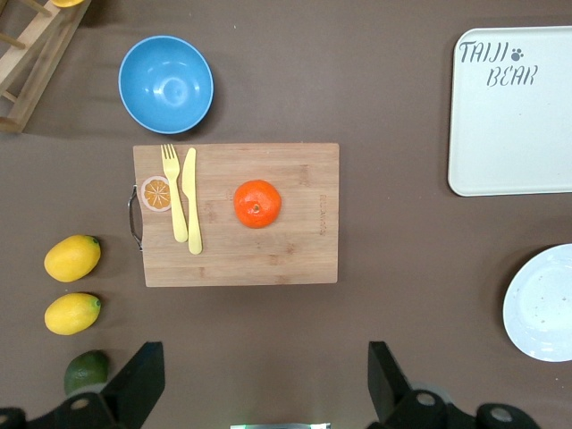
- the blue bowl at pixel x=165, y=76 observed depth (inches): 20.9
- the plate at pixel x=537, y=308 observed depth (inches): 25.1
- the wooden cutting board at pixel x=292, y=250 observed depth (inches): 23.2
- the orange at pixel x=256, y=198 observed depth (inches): 20.3
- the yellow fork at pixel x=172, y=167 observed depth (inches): 21.7
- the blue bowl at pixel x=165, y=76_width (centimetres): 13.4
